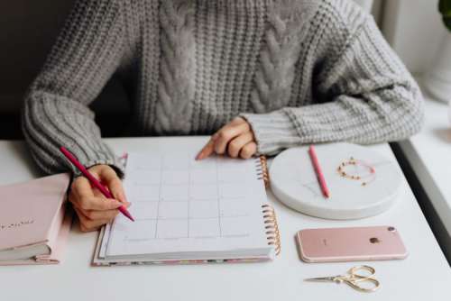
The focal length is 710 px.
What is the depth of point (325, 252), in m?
0.879
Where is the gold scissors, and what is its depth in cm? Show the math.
Position in the image: (354, 278)
Opposite edges: (305, 279), (380, 283)
Size in the image = √((380 − 305)² + (283 − 279)²) = 75 px
Actual size ≈ 8.9 cm
Depth = focal length × actual size ÷ size in the image = 710 × 8.9 ÷ 75 = 84.3 cm
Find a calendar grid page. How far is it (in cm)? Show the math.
Position in the image: (188, 205)
Opposite edges: (115, 220), (266, 198)
Size in the image = √((266 − 115)² + (220 − 198)²) = 153 px
Actual size ≈ 20.2 cm
Depth = focal length × actual size ÷ size in the image = 710 × 20.2 ÷ 153 = 93.7 cm
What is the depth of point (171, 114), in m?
1.149
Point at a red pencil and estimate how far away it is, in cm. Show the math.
Position in the image: (93, 180)
Opposite edges: (60, 147), (133, 221)
Size in the image = √((133 − 60)² + (221 − 147)²) = 104 px
Actual size ≈ 13.7 cm
Depth = focal length × actual size ÷ size in the image = 710 × 13.7 ÷ 104 = 93.5 cm
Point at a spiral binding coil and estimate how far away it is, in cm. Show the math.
Position in the image: (271, 227)
Opposite edges: (266, 205), (278, 254)
Size in the image = √((278 − 266)² + (254 − 205)²) = 50 px
Actual size ≈ 6.5 cm
Depth = focal length × actual size ÷ size in the image = 710 × 6.5 ÷ 50 = 92.3 cm
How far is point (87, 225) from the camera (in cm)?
90.7
